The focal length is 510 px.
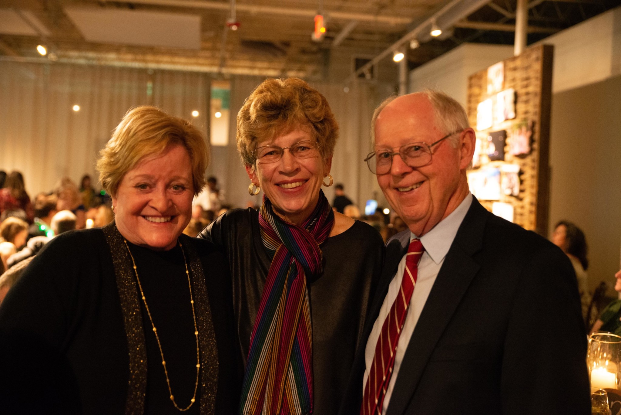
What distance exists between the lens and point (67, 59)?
47.5 ft

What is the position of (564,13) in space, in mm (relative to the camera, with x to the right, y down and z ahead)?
(4716, -3597, 9469)

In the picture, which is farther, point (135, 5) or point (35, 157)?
point (35, 157)

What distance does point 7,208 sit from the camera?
621cm

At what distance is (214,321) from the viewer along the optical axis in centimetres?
161

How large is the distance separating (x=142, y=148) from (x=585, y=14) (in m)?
10.3

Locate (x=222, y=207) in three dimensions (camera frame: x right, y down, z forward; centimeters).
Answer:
(-158, 0, 909)

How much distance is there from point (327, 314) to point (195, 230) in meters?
2.97

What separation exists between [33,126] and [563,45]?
11.9 metres

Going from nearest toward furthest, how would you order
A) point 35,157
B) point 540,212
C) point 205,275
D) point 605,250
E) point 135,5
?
point 205,275
point 540,212
point 605,250
point 135,5
point 35,157

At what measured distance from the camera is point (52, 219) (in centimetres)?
582

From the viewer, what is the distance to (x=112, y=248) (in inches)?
59.4

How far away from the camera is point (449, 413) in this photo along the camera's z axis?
129 centimetres

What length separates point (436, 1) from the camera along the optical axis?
9.43 metres

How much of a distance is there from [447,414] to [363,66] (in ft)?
40.6

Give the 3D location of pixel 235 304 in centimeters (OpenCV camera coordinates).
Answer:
(-27, 35, 184)

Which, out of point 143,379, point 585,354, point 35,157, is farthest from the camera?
point 35,157

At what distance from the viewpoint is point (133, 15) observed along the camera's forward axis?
27.1 ft

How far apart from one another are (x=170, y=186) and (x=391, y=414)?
91 cm

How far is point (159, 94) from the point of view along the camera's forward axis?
1307 centimetres

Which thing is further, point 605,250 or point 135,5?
point 135,5

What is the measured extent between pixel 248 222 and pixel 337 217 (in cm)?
35

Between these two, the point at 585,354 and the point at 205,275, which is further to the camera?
the point at 205,275
